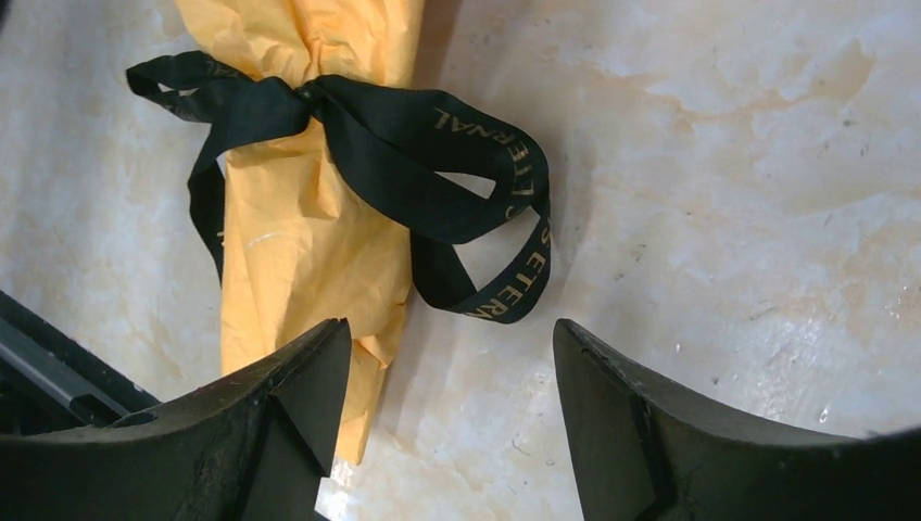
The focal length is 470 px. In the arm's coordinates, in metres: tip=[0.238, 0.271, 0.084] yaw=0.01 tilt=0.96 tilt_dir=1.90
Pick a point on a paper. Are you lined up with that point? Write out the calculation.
Paper: pixel (315, 250)
Going straight down, the gripper lands at: (499, 315)
Error right in the image ≈ -0.062 m
Error up in the image ≈ 0.027 m
Image right, in the arm's axes = (cos(yaw), sin(yaw)) = (cos(0.01), sin(0.01)) = (1.000, 0.010)
Image up, in the arm's axes = (-sin(yaw), cos(yaw)) = (-0.010, 1.000)
Move = error right * image right + error up * image up = -0.062 * (1.000, 0.010) + 0.027 * (-0.010, 1.000) = (-0.062, 0.026) m
Goal = tip + move = (0.238, 0.271) + (-0.062, 0.026) = (0.176, 0.297) m
Distance to move = sqrt((-0.062)^2 + 0.026^2) = 0.067 m
Lined up (within 0.02 m)? 0.067 >= 0.02, so no
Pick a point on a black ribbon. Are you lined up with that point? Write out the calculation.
Black ribbon: pixel (404, 135)
Going straight down, the gripper lands at: (499, 315)
Error right in the image ≈ -0.024 m
Error up in the image ≈ 0.068 m
Image right, in the arm's axes = (cos(yaw), sin(yaw)) = (cos(0.01), sin(0.01)) = (1.000, 0.010)
Image up, in the arm's axes = (-sin(yaw), cos(yaw)) = (-0.010, 1.000)
Move = error right * image right + error up * image up = -0.024 * (1.000, 0.010) + 0.068 * (-0.010, 1.000) = (-0.025, 0.068) m
Goal = tip + move = (0.238, 0.271) + (-0.025, 0.068) = (0.213, 0.339) m
Distance to move = sqrt((-0.025)^2 + 0.068^2) = 0.072 m
Lined up (within 0.02 m)? 0.072 >= 0.02, so no
